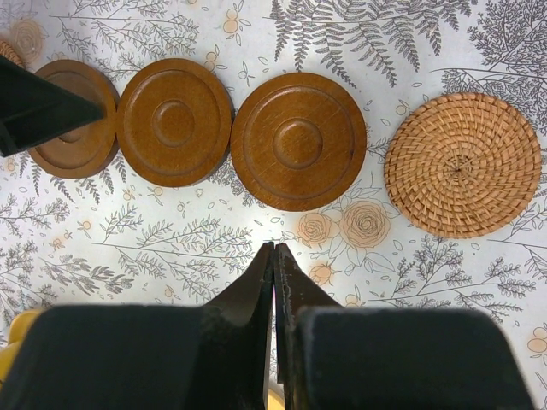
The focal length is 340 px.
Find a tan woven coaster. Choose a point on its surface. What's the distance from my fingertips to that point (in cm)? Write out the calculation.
Where the fingertips would meet: at (274, 250), depth ~ 14.9 cm
Tan woven coaster: at (462, 168), depth ~ 24.5 cm
Ahead = object depth - fingertip depth = 24.5 - 14.9 = 9.6 cm
Right of the fingertips ~ 13.8 cm
Down from the fingertips ~ -4.8 cm
Distance = sqrt(ahead**2 + right**2 + down**2) = sqrt(9.6**2 + 13.8**2 + (-4.8)**2) = 17.5 cm
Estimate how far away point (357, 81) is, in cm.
26.0
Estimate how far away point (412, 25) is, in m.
0.25
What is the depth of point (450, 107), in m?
0.24
